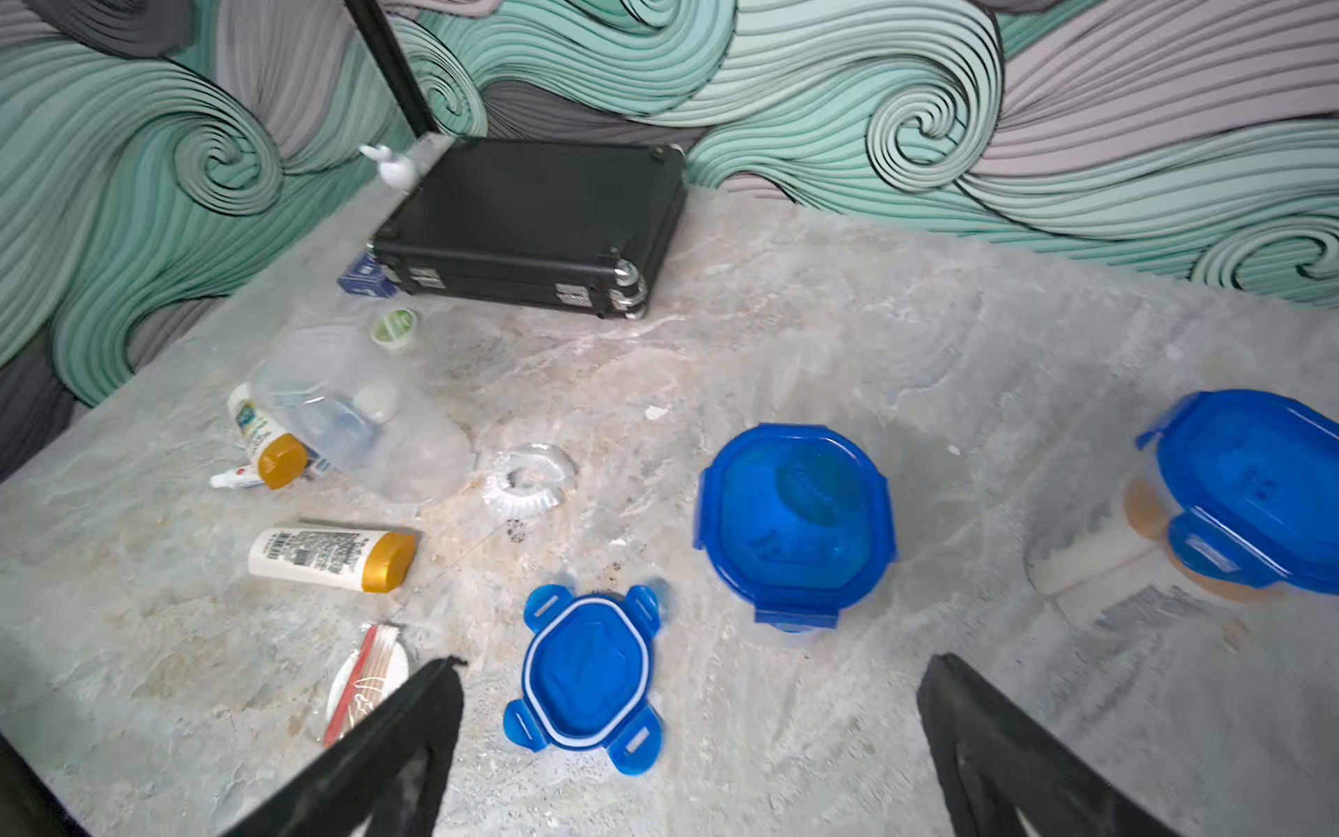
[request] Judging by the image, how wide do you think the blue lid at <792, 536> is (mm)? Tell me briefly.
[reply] Best guess: 86 millimeters.
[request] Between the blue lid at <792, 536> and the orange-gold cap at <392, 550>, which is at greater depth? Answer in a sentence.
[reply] That's the orange-gold cap.
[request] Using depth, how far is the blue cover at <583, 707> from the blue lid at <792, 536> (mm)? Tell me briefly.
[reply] Close to 199 millimeters.
